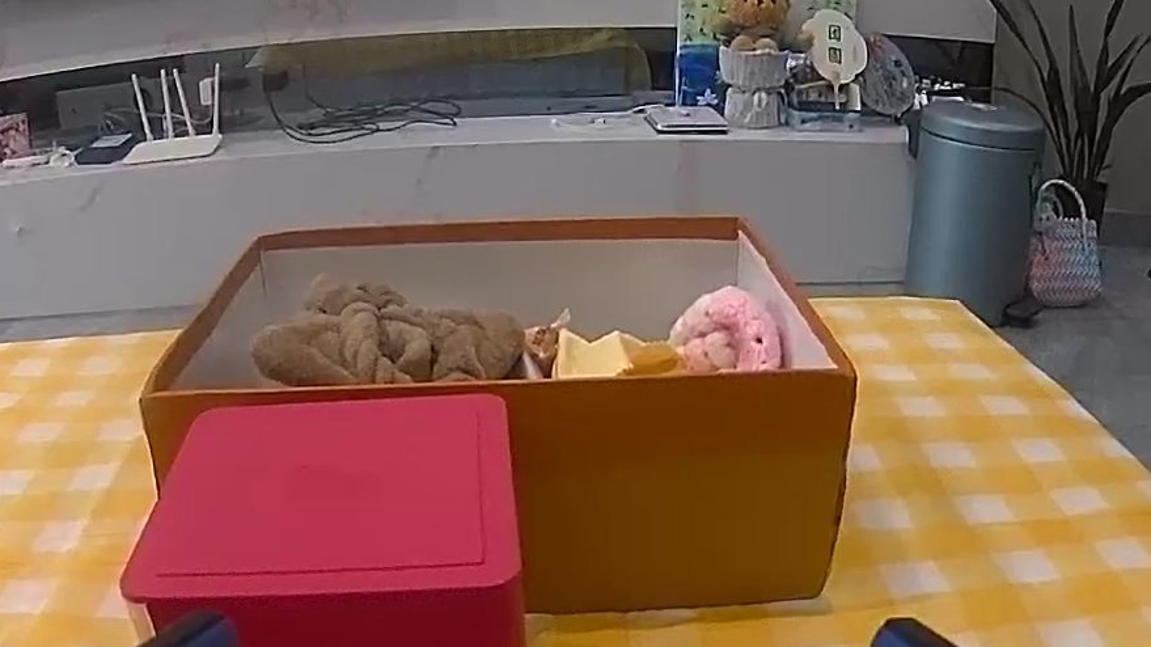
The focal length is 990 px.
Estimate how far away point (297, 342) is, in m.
0.442
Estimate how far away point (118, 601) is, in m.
0.434
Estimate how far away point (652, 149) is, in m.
1.840
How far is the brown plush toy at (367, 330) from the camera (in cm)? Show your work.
Real size ≈ 14.2 cm
Opposite edges: (254, 333), (533, 327)
Size in pixels = sqrt((533 - 254)^2 + (333 - 327)^2) = 279 px
Depth = focal length * real size / size in pixels = 990 * 14.2 / 279 = 50.4 cm
